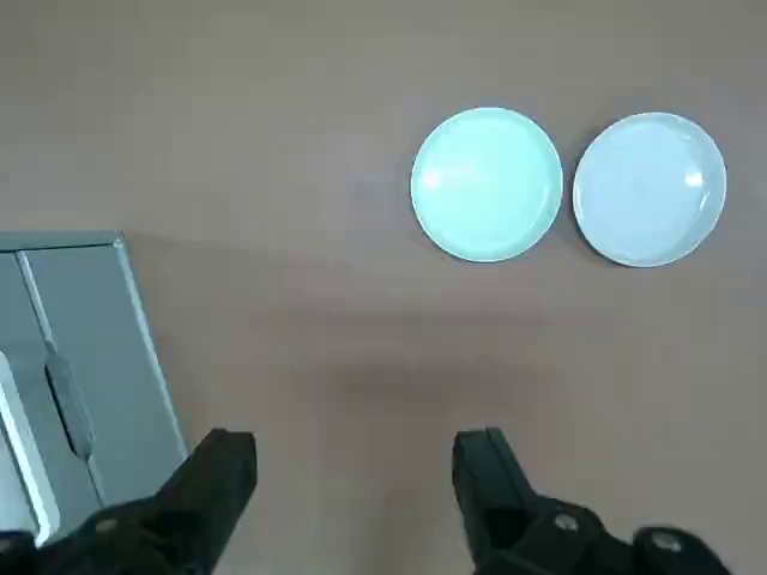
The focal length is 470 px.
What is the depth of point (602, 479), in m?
0.627
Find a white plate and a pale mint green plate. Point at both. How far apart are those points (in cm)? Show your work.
White plate: pixel (651, 179), depth ≈ 57.0 cm
Pale mint green plate: pixel (485, 180), depth ≈ 57.4 cm
Difference in the image plane ≈ 20.5 cm
Depth difference = 57.4 - 57.0 = 0.4 cm
Straight-line distance = √(difference in the image plane² + depth difference²) = √(20.5² + 0.4²) = 20.5 cm
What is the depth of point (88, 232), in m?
0.527
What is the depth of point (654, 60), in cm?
55.4
